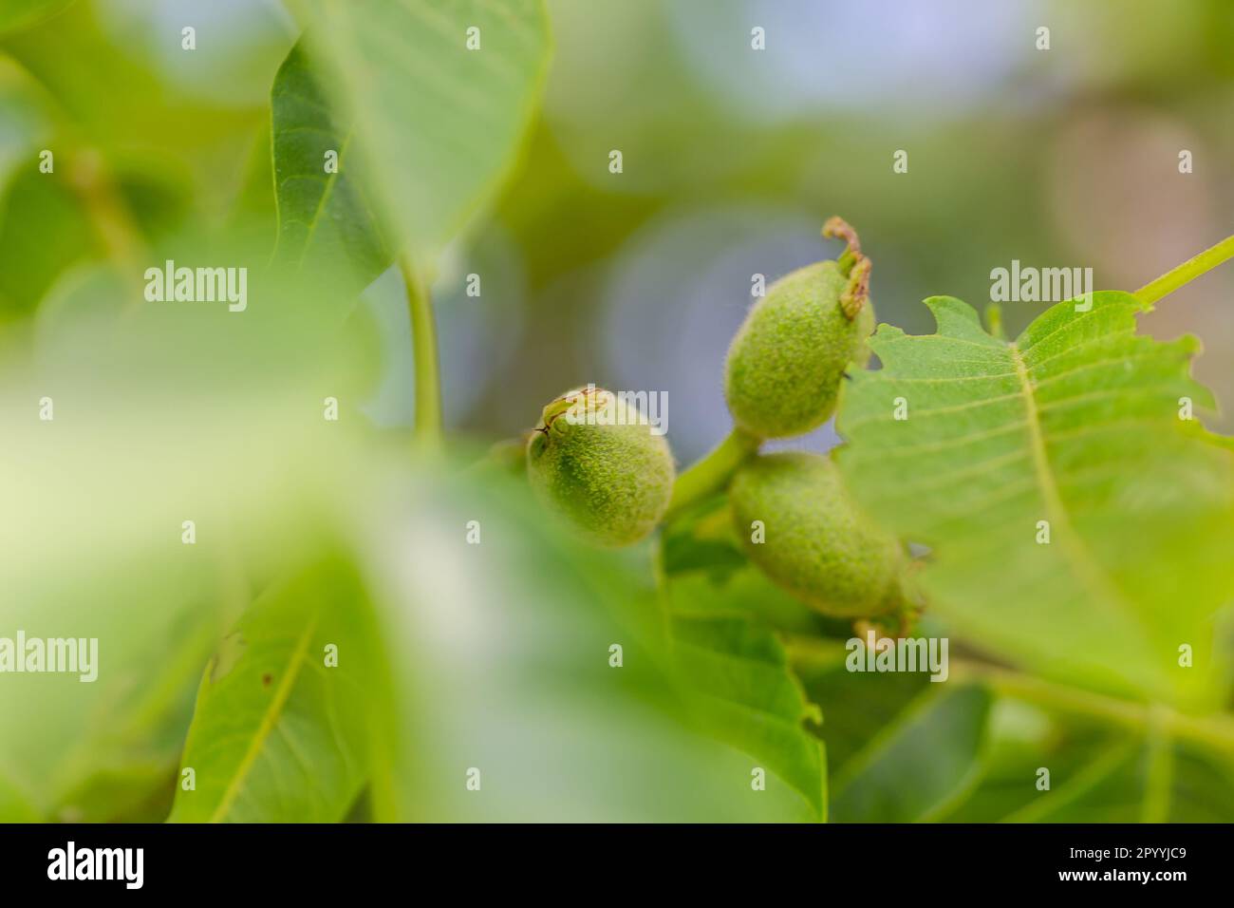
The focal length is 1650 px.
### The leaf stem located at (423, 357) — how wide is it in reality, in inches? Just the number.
0.1

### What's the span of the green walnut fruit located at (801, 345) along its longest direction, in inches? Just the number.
1.2

